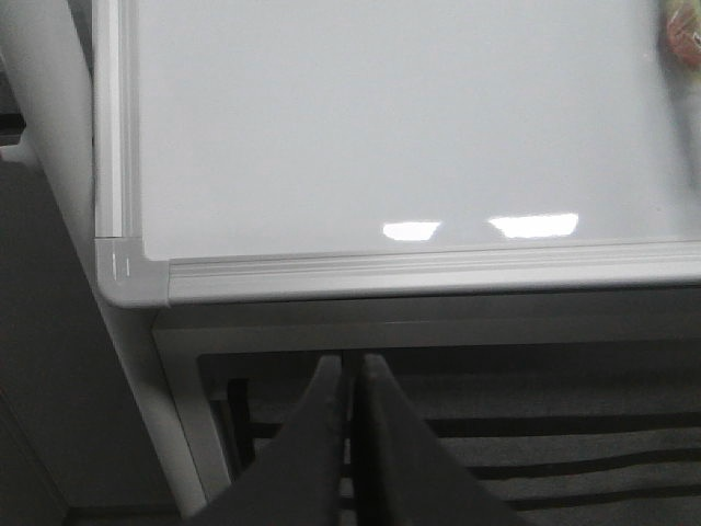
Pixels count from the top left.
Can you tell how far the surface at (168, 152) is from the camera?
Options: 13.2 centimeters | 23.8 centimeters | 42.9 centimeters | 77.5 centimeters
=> 23.8 centimeters
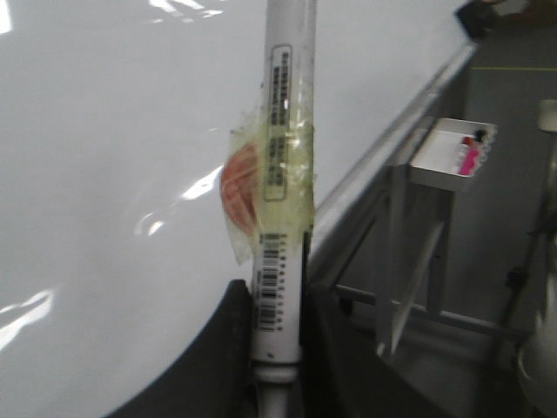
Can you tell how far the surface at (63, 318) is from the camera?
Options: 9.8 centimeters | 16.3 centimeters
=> 16.3 centimeters
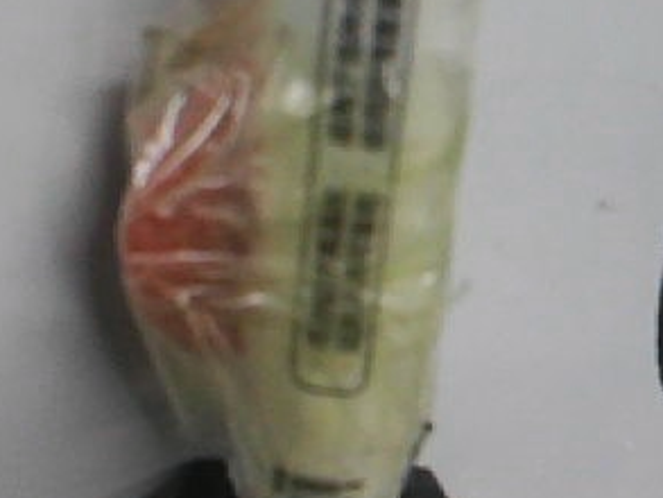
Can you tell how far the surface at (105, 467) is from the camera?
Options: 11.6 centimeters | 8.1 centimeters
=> 11.6 centimeters
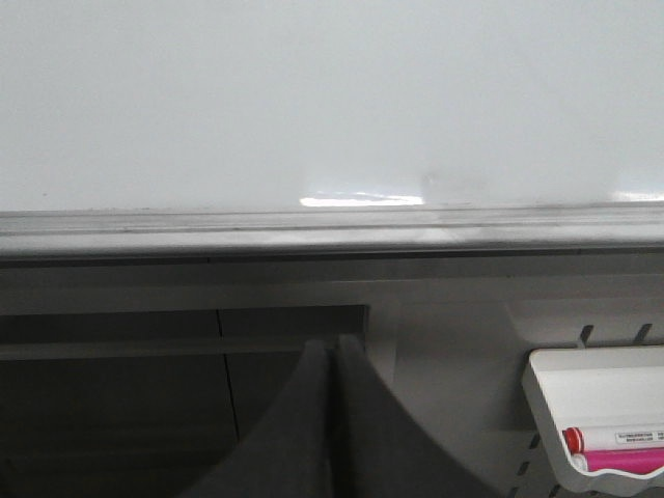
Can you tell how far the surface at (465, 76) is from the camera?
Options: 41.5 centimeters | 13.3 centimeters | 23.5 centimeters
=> 23.5 centimeters
